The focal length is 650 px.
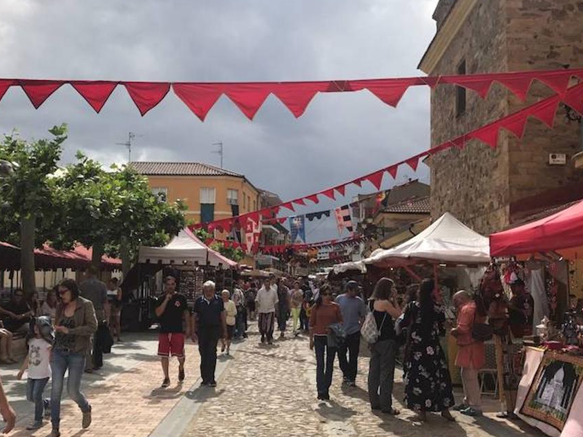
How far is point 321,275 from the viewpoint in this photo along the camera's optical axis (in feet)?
154

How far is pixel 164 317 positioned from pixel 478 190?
35.0 ft

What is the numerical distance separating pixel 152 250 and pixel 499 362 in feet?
43.9

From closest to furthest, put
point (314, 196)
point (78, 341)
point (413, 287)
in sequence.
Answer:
point (78, 341)
point (413, 287)
point (314, 196)

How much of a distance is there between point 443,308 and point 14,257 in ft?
42.9

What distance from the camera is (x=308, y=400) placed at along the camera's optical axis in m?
9.29

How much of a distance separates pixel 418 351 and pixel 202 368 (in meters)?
3.94

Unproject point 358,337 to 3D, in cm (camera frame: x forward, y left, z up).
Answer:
(1013, -105, -185)

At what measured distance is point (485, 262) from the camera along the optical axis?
37.9 ft

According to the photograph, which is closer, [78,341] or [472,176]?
[78,341]

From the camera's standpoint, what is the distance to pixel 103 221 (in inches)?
661

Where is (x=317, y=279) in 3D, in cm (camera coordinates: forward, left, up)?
(3937, -156, -372)

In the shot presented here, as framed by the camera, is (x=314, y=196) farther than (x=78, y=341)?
Yes

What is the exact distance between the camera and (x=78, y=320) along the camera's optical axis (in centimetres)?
683

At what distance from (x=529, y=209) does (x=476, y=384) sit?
778cm

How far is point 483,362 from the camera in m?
8.29

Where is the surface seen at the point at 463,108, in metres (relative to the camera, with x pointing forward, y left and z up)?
(19.47, -5.08, 3.27)

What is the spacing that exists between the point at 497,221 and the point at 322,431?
1038 centimetres

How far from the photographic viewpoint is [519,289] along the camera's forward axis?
9606mm

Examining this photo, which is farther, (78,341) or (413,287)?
(413,287)

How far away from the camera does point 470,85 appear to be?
7975 mm

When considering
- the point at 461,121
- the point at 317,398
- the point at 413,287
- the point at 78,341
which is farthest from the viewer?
the point at 461,121

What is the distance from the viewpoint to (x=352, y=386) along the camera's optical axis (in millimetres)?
10556
